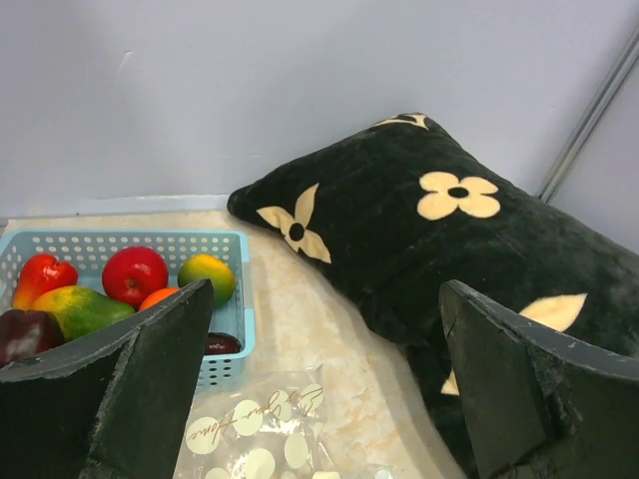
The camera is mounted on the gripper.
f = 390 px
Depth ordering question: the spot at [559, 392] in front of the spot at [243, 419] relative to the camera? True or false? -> true
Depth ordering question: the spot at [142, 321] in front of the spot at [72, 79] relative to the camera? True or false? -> true
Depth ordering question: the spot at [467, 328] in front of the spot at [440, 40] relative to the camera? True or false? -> true
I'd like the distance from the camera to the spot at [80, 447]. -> The distance from the camera to the spot at [80, 447] comes out to 7.1 cm.
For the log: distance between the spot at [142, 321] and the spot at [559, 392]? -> The Euclidean distance from the spot at [142, 321] to the spot at [559, 392] measures 9.7 cm.
